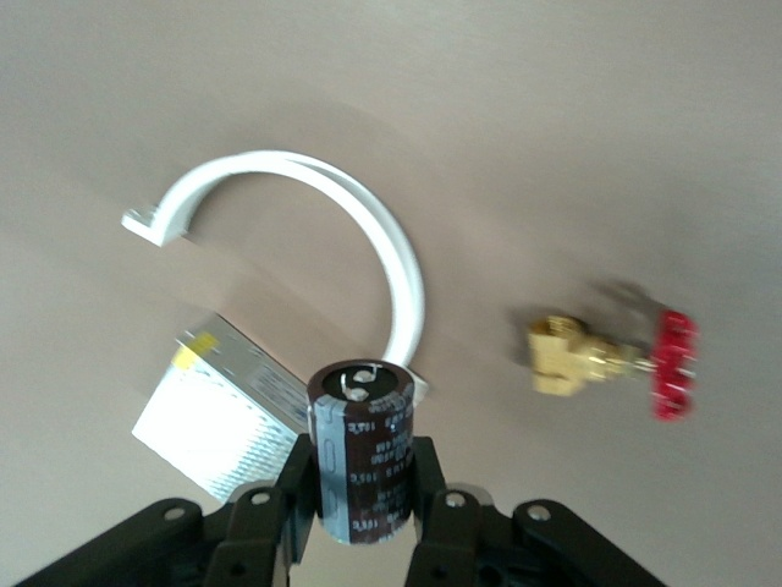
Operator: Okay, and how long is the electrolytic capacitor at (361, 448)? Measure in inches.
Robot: close to 2.1 in
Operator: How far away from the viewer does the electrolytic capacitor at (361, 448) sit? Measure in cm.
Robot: Maybe 12.5 cm.
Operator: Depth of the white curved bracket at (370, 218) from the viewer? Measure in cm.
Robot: Depth: 23.1 cm.
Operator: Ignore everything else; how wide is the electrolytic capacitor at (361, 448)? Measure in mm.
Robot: 27 mm, roughly.
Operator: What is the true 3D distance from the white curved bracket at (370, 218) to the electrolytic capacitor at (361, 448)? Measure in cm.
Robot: Around 13.2 cm.
